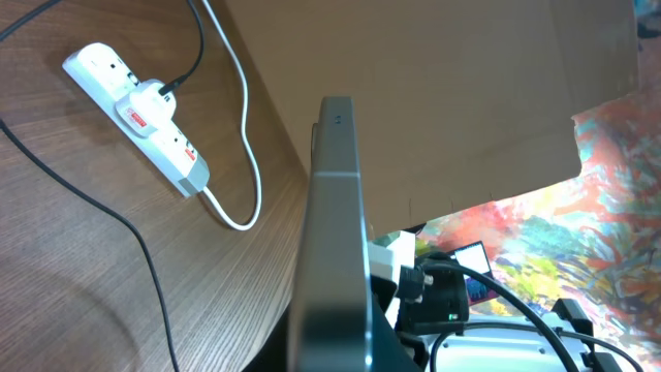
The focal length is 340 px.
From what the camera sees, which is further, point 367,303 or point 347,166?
point 347,166

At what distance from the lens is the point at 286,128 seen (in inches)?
34.74

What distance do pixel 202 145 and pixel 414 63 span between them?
1.663 ft

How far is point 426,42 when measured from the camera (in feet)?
2.434

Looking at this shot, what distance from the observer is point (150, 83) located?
0.382 m

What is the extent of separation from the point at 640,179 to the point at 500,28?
2.270 m

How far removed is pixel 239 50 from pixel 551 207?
7.982 feet

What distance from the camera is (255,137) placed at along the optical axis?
2.307ft

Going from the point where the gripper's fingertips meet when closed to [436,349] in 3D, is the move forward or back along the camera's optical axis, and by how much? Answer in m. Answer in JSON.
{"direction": "forward", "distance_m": 0.212}

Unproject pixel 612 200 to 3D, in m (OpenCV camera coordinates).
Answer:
(1.933, 0.097, 2.271)

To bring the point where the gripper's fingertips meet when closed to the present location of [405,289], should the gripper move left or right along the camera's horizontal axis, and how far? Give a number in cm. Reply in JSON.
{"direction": "right", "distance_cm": 4.6}

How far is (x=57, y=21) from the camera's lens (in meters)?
0.358

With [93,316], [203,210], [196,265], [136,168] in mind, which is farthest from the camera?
[203,210]

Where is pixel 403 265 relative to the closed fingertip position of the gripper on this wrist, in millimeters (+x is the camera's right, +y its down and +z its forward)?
(45, 14, 110)

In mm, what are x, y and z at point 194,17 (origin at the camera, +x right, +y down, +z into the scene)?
(-257, -320, 626)

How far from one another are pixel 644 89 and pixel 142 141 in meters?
2.775

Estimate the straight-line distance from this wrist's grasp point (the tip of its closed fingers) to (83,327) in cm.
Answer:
30.1

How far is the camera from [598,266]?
2.434m

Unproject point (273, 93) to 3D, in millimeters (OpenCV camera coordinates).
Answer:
(-147, -236, 847)

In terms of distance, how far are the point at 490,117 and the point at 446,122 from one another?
0.099 meters

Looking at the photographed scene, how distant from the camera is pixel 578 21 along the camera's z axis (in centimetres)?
68.3

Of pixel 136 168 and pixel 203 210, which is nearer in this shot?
pixel 136 168

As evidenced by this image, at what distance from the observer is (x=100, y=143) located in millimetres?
360

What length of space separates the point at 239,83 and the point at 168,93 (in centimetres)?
33.1

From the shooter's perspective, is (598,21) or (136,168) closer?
(136,168)

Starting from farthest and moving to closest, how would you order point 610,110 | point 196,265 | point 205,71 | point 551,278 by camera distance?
point 551,278
point 610,110
point 205,71
point 196,265

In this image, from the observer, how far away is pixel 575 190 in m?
2.299
